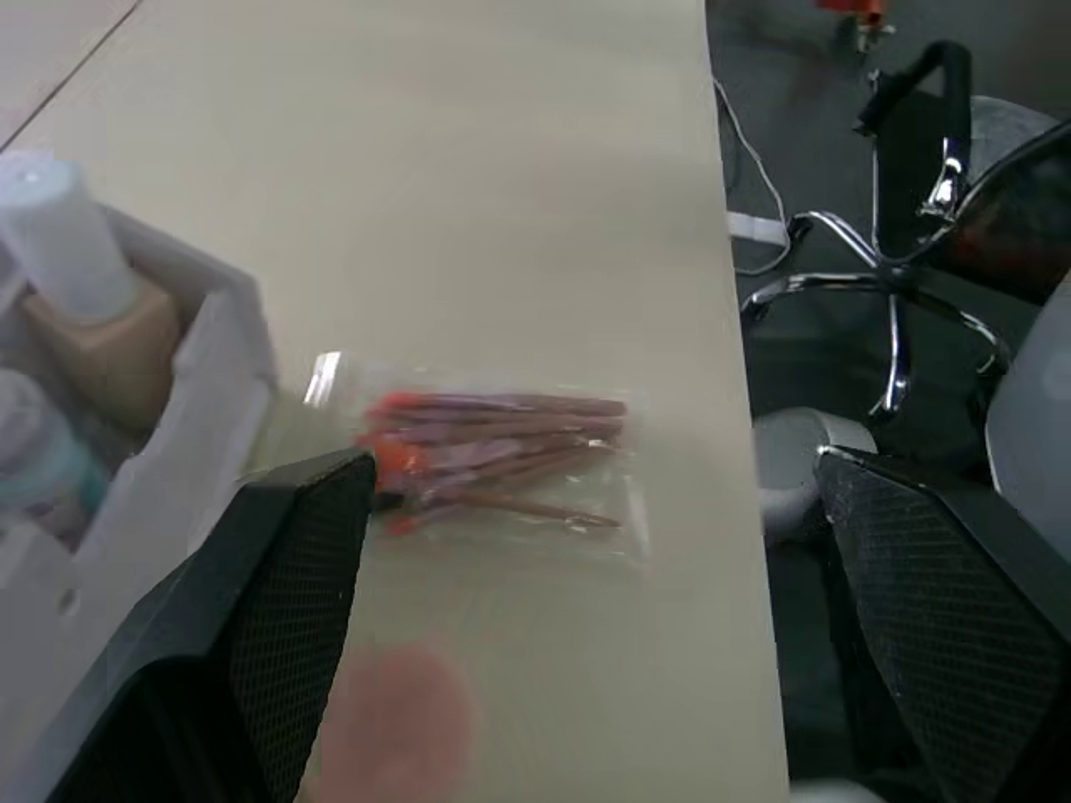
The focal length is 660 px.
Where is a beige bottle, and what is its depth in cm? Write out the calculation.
Pixel: (106, 322)
Edge pixels: (33, 323), (122, 259)
Size in the image = √((122 − 33)² + (323 − 259)²) = 110 px
Real size ≈ 3.0 cm
Distance from the camera = focal length × real size / size in the image = 660 × 3.0 / 110 = 18.0 cm
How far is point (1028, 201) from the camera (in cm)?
88.7
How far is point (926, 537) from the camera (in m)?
0.075
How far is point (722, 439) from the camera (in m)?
0.290
